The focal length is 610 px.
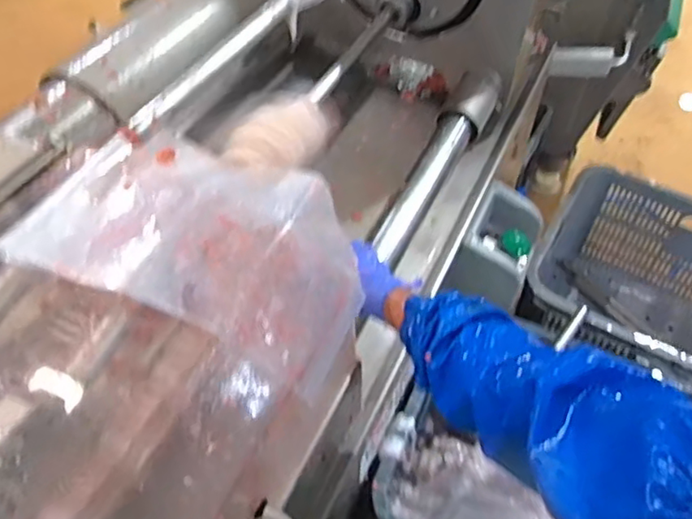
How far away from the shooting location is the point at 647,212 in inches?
40.83

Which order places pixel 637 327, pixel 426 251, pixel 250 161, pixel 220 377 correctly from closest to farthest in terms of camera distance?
pixel 220 377 < pixel 250 161 < pixel 426 251 < pixel 637 327

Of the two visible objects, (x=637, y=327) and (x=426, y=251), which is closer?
(x=426, y=251)

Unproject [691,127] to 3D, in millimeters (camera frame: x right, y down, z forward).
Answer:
(1130, -430, 1910)

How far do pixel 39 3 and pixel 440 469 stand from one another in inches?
94.44

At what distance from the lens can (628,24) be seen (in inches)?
52.64

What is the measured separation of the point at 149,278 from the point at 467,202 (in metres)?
0.53

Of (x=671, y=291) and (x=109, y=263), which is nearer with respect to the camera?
(x=109, y=263)

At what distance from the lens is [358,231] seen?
803 mm

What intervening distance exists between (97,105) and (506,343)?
47.3cm

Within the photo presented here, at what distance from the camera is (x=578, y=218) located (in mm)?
1110

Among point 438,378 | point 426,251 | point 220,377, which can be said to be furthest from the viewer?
point 426,251

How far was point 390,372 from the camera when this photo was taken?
0.68m

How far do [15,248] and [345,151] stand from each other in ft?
1.87

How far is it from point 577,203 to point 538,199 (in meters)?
0.71

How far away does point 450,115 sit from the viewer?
0.82 metres

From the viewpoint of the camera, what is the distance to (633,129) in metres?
1.88

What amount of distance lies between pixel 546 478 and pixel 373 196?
523 mm

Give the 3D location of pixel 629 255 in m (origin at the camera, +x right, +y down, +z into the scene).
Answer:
(0.535, -0.007, 1.118)

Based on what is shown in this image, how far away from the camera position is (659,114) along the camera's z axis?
74.51 inches

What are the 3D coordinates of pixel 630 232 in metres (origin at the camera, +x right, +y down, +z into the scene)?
(0.521, -0.049, 1.085)

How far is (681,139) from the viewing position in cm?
191.5

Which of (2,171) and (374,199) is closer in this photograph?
(2,171)
